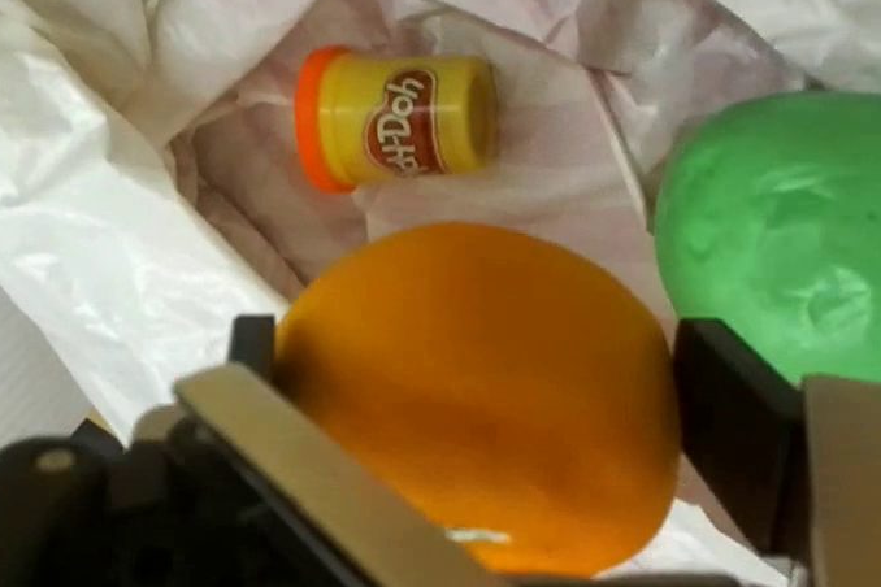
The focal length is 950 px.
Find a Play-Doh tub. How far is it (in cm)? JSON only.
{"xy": [400, 118], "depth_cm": 29.5}
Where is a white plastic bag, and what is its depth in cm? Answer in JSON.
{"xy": [51, 147], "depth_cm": 24.3}
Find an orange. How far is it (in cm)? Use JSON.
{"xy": [489, 408], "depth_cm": 13.3}
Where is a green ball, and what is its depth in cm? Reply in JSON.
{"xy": [832, 238], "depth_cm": 21.0}
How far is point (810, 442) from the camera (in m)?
0.12
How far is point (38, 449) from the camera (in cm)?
11.1
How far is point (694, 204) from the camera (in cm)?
23.3
